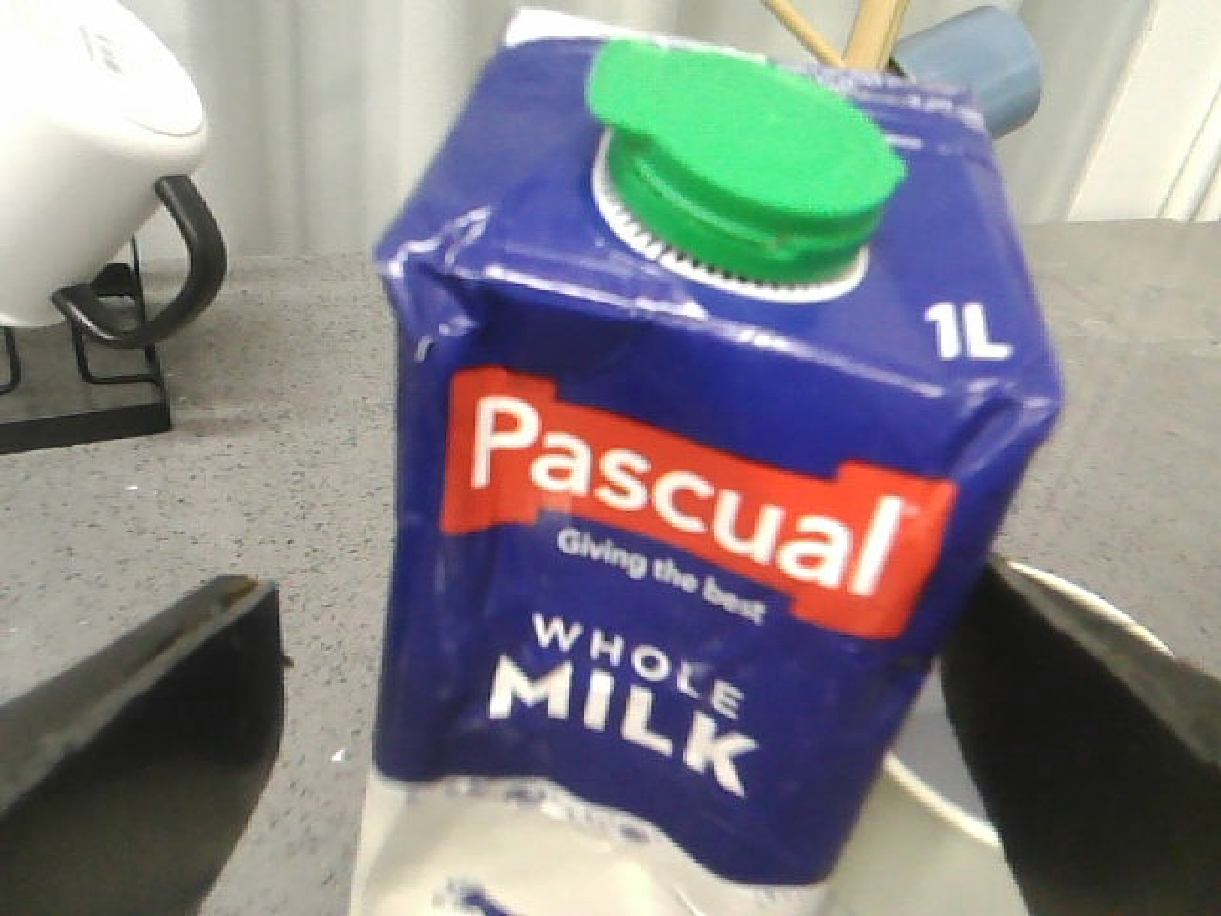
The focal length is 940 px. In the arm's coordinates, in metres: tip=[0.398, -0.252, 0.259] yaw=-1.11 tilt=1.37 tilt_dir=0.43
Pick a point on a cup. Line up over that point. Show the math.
Cup: pixel (103, 128)
Going straight down, the gripper lands at: (608, 687)
Error right in the image ≈ -0.148 m
Error up in the image ≈ 0.202 m
Image right, in the arm's axes = (cos(yaw), sin(yaw)) = (cos(-1.11), sin(-1.11)) = (0.445, -0.896)
Image up, in the arm's axes = (-sin(yaw), cos(yaw)) = (0.896, 0.445)
Move = error right · image right + error up · image up = -0.148 · (0.445, -0.896) + 0.202 · (0.896, 0.445) = (0.115, 0.222) m
Target = tip + move = (0.398, -0.252) + (0.115, 0.222) = (0.513, -0.030) m
Length of the move = √(0.115² + 0.222²) = 0.250 m
Lined up before the move (within 0.02 m)? 0.250 ≥ 0.02, so no
